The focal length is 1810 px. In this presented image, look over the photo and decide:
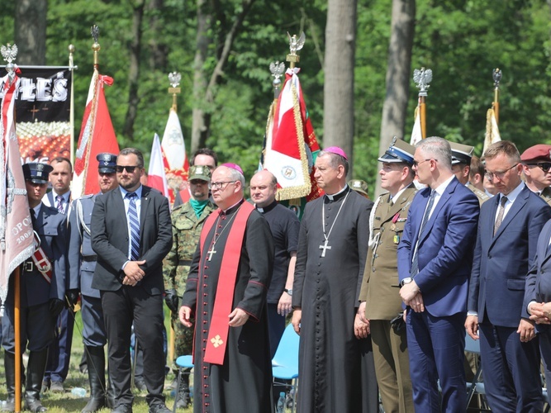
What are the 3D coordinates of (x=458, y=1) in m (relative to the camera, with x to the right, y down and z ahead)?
(4.78, -5.35, 47.07)

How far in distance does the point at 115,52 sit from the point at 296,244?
43.7 metres

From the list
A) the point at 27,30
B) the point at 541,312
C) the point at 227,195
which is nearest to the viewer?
the point at 541,312

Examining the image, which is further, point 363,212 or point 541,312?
point 363,212

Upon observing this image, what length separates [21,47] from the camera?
3115 cm

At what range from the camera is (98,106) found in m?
21.7

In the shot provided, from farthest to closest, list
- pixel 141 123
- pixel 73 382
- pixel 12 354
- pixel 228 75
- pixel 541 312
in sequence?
pixel 141 123 > pixel 228 75 > pixel 73 382 > pixel 12 354 > pixel 541 312

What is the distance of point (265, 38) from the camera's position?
1676 inches

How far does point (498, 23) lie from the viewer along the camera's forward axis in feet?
170

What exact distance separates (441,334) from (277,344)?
455cm

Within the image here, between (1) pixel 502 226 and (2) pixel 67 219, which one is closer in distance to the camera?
(1) pixel 502 226

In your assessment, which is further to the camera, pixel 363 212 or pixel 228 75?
pixel 228 75

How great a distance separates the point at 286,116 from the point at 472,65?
32.5 meters

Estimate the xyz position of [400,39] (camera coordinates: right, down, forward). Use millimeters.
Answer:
(2301, -3085, 33318)

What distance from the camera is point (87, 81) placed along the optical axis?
196 feet

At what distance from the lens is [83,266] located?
16964mm

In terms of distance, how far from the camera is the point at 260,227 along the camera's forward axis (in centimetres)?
1377

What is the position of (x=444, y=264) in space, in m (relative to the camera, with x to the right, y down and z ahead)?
(1.14, 0.39, 12.12)

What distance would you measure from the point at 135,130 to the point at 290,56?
38.5m

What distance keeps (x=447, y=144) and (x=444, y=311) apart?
3.99 feet

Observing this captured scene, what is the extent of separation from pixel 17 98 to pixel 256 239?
827 centimetres

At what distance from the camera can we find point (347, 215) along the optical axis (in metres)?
14.0

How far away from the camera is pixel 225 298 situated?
13.6 metres
